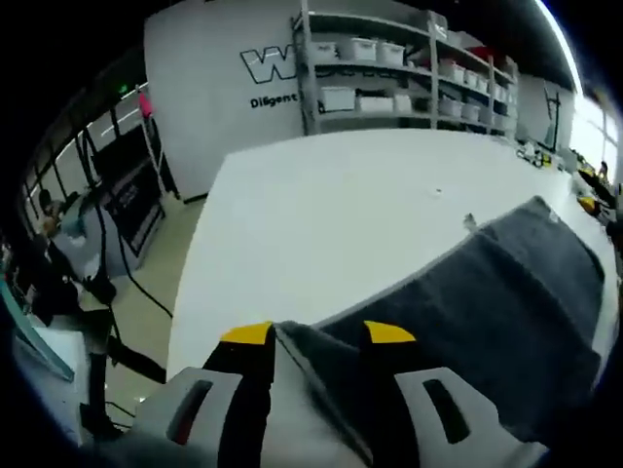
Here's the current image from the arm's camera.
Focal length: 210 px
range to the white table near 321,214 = 33.5 cm.
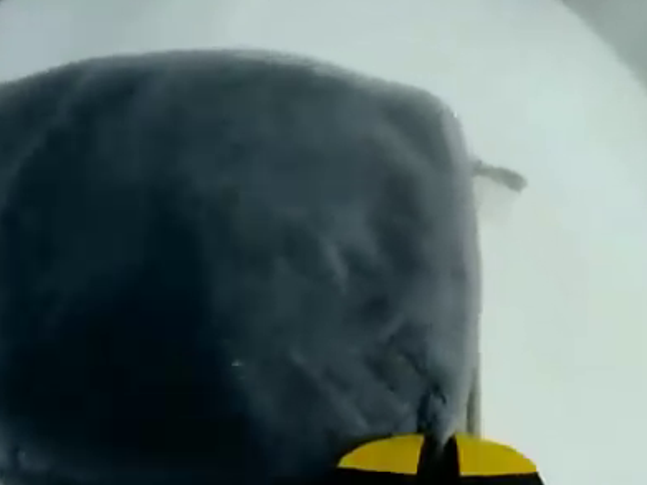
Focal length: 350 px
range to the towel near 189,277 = 10.6 cm.
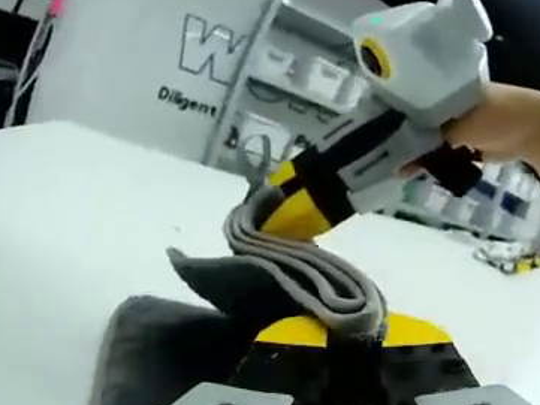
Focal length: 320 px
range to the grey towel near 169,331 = 21.5 cm.
